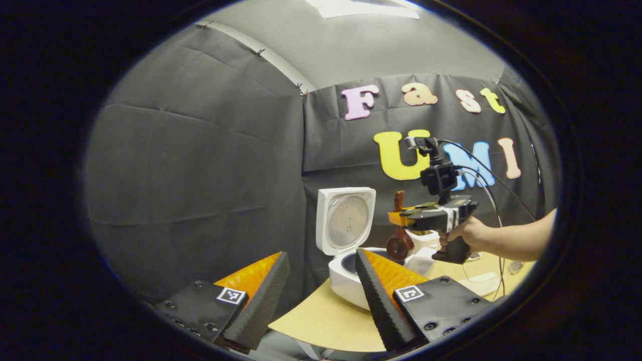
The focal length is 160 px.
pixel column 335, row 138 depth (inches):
44.1
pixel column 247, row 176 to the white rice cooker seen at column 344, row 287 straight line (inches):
27.7
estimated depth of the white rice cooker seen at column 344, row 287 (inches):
16.4
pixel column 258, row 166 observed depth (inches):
32.4
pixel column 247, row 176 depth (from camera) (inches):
29.5
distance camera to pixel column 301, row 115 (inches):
50.0
